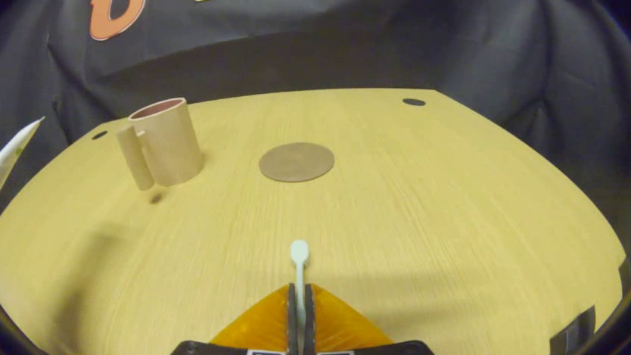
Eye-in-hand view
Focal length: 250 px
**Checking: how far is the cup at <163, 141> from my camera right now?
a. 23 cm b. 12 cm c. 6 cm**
a.

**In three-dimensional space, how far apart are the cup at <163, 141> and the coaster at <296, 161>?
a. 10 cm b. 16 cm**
b.

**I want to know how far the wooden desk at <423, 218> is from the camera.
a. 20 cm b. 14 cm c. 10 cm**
a.

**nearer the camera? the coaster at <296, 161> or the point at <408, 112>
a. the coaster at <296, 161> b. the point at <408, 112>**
a.

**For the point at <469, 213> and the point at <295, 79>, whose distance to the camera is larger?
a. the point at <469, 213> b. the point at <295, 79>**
b.

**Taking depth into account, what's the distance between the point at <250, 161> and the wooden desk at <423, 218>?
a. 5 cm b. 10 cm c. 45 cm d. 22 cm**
d.

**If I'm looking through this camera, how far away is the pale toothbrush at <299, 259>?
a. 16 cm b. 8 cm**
a.

